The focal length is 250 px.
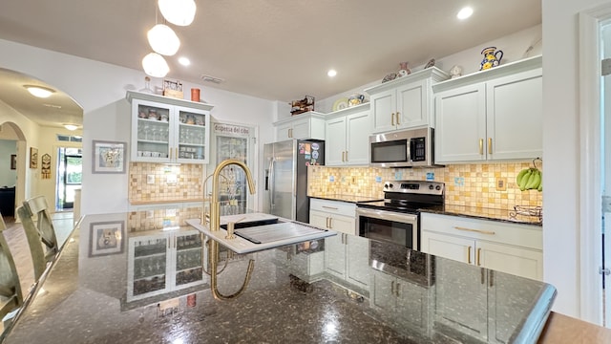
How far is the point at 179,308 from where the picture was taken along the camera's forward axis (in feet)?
1.72

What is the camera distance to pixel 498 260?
1891mm

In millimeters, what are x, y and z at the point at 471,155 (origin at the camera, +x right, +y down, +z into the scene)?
(1522, -154, 2332)

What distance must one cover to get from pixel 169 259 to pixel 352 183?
3.30m

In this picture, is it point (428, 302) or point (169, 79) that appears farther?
point (169, 79)

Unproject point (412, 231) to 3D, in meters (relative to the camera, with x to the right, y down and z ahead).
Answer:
(1.00, 0.56, 2.37)

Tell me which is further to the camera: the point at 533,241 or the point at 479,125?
the point at 479,125

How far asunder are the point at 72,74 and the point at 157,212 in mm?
2385

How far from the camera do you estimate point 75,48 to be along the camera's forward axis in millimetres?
2748

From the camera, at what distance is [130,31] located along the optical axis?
2.39m

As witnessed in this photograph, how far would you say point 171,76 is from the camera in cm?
350

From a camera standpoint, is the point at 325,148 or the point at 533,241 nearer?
the point at 533,241

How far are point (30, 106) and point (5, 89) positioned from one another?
4.15 ft

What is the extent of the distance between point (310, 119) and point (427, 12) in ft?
6.81

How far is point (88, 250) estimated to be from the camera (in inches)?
37.2

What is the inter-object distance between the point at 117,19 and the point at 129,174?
1843mm

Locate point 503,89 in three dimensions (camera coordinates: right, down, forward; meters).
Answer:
(1.68, -0.70, 2.15)

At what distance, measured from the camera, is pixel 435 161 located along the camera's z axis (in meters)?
2.59

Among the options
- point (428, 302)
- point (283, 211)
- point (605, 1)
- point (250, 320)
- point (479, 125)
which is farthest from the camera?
point (283, 211)

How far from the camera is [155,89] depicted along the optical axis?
340cm

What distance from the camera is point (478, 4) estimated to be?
197 cm

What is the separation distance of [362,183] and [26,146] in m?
8.10

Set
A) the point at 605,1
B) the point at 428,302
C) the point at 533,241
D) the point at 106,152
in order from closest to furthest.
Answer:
the point at 428,302 → the point at 605,1 → the point at 533,241 → the point at 106,152
